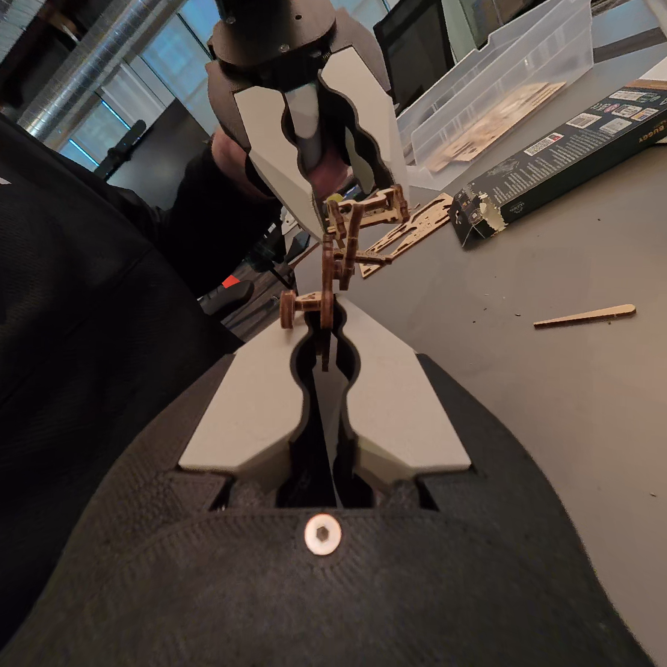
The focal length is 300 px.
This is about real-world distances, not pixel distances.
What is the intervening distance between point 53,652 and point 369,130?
0.187 meters

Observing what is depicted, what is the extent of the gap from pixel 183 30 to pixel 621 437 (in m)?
5.760

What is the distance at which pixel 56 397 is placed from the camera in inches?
6.50

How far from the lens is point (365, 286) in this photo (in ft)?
1.441

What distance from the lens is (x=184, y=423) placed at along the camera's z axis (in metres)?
0.072

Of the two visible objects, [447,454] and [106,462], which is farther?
[106,462]

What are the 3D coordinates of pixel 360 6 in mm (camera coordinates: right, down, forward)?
(352, -4382, 3934)

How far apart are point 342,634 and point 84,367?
21.0 cm

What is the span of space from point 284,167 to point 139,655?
0.165 metres

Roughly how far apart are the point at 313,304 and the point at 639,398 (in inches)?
7.14

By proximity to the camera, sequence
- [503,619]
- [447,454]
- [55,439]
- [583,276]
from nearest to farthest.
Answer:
[503,619]
[447,454]
[55,439]
[583,276]

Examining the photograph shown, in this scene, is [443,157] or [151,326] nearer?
[151,326]

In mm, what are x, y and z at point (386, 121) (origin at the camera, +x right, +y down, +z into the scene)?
(26, -106, 149)

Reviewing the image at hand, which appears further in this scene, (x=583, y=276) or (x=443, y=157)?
(x=443, y=157)

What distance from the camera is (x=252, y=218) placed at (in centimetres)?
31.7

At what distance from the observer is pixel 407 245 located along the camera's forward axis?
42.8cm

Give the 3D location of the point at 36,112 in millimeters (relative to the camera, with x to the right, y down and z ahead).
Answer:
(-3471, -2583, 3376)

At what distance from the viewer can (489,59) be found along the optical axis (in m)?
0.572

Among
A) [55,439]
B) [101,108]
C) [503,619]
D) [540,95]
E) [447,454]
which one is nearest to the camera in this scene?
[503,619]

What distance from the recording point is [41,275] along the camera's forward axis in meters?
0.182

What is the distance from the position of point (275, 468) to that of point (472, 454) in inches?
1.72

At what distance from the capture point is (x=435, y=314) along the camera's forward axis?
30.6cm

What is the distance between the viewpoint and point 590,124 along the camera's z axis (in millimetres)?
297
